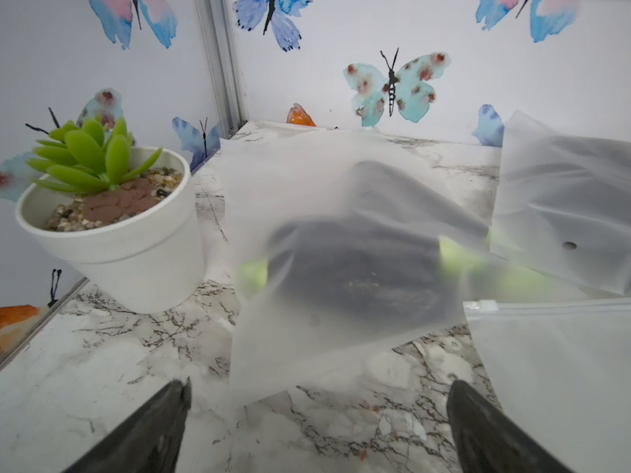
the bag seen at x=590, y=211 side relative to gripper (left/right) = Right.
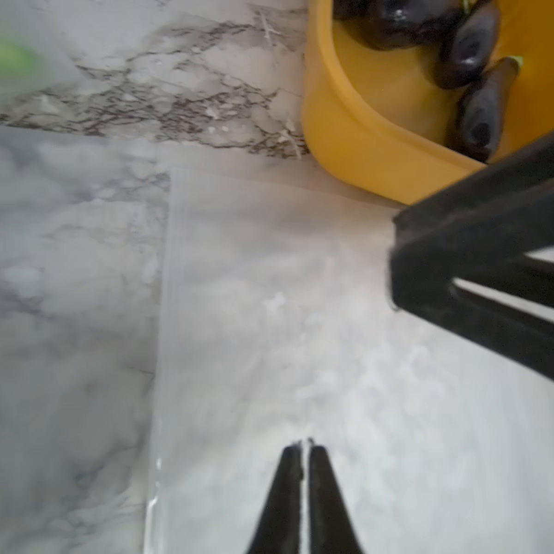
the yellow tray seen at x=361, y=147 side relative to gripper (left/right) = Right.
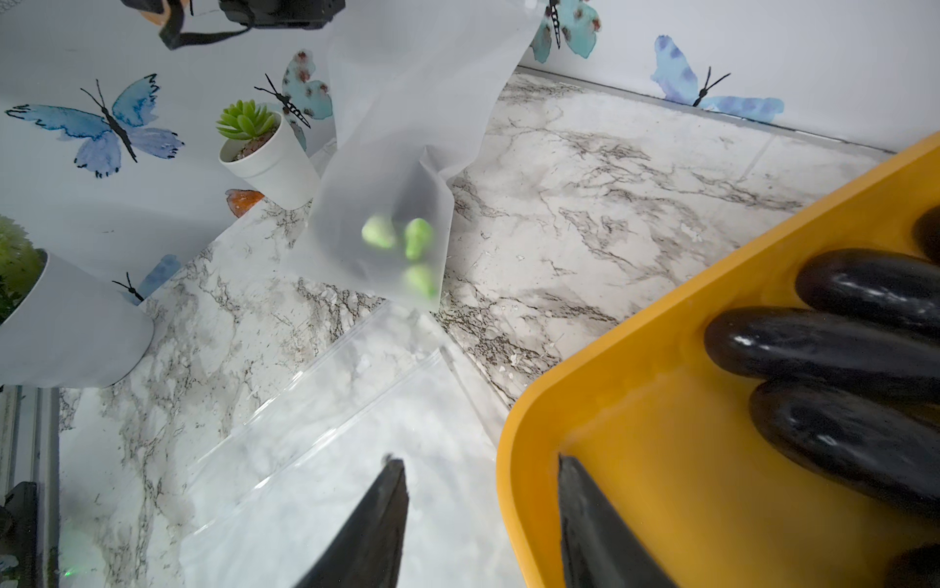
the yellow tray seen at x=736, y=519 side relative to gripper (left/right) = Right.
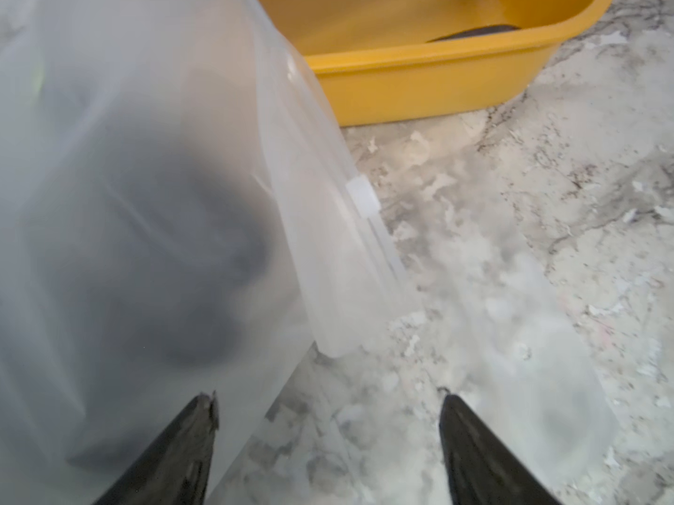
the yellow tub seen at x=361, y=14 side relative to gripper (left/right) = Right.
